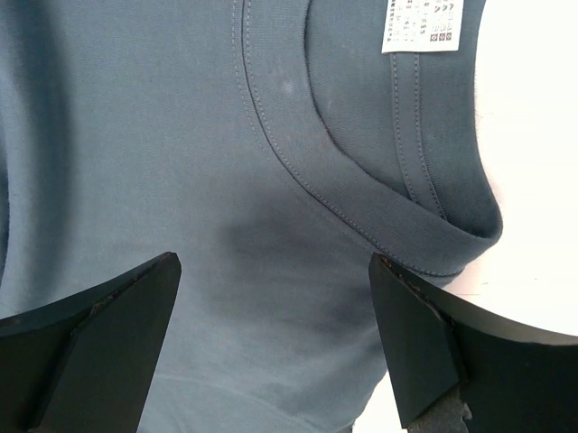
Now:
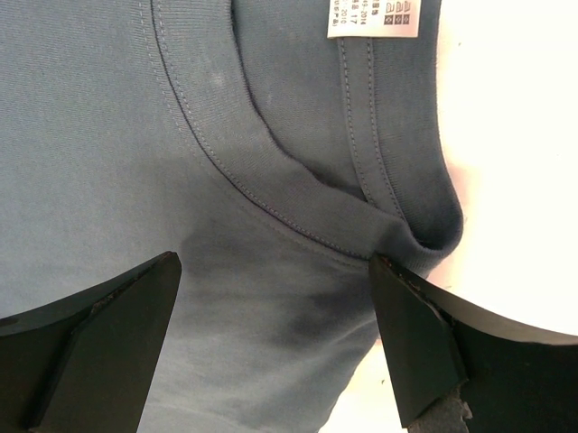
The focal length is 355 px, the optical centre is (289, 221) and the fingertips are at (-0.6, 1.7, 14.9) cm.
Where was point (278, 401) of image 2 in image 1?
[316, 388]
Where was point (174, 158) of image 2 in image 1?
[246, 152]
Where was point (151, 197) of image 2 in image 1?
[223, 185]
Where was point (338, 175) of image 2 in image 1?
[385, 171]
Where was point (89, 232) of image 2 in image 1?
[168, 214]
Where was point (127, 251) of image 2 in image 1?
[197, 232]
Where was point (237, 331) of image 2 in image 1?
[284, 315]
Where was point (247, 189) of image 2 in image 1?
[305, 181]
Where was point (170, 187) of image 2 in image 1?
[239, 177]
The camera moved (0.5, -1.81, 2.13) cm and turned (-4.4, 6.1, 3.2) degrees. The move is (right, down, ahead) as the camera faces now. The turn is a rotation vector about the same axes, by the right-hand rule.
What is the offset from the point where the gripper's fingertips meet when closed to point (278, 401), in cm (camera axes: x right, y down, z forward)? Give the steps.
Match in image 1: (316, 388)
Lens distortion: small
Corrected for the turn = (316, 388) rotated by (4.4, -6.1, -3.2) degrees = (286, 355)
Disparity in y = 355 - 401 = -46 px
Pixels from centre = 355 - 221 = 134 px
Depth = (focal length * move down - pixels from centre * move ahead) / disparity = (355 * (-1.81) - 134 * 2.13) / (-46) = (-642.55 - 285.42) / (-46) = -927.97 / (-46) = 20.2 cm
Right of the camera = (x - centre x) * depth / focal length = (278 - 289) * 20.2 / 355 = -0.6 cm
Down from the camera = (y - centre y) * depth / focal length = (401 - 221) * 20.2 / 355 = 10.2 cm
Offset = (right, down, depth) - fingertips = (-0.6, 10.2, 20.2) - (-0.6, 1.7, 14.9) = (0.0, 8.5, 5.3) cm
Between the fingers? no
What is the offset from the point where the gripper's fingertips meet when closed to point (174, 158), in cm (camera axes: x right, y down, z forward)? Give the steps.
Match in image 1: (246, 152)
Lens distortion: small
Corrected for the turn = (246, 152) rotated by (4.4, -6.1, -3.2) degrees = (201, 125)
Disparity in y = 125 - 158 = -33 px
Pixels from centre = 125 - 221 = -96 px
Depth = (focal length * move down - pixels from centre * move ahead) / disparity = (355 * (-1.81) - (-96) * 2.13) / (-33) = (-642.55 - (-204.48)) / (-33) = -438.07 / (-33) = 13.3 cm
Right of the camera = (x - centre x) * depth / focal length = (174 - 289) * 13.3 / 355 = -4.3 cm
Down from the camera = (y - centre y) * depth / focal length = (158 - 221) * 13.3 / 355 = -2.4 cm
Offset = (right, down, depth) - fingertips = (-4.3, -2.4, 13.3) - (-0.6, 1.7, 14.9) = (-3.7, -4.1, -1.6) cm
Between the fingers? no
